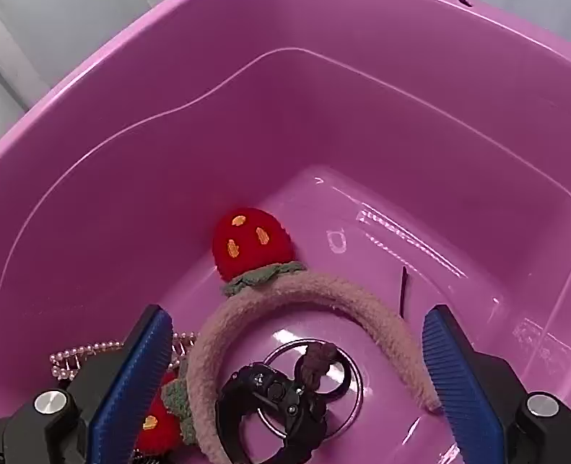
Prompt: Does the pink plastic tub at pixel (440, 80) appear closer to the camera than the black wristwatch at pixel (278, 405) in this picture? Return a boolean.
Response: True

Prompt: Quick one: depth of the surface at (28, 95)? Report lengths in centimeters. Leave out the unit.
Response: 35.4

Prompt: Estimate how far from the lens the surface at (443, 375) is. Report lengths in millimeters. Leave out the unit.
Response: 101

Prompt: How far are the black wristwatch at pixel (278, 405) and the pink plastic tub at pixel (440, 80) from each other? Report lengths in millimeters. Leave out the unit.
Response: 194

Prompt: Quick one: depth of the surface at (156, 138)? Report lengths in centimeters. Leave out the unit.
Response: 25.0

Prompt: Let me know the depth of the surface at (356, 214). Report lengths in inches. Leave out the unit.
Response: 13.1

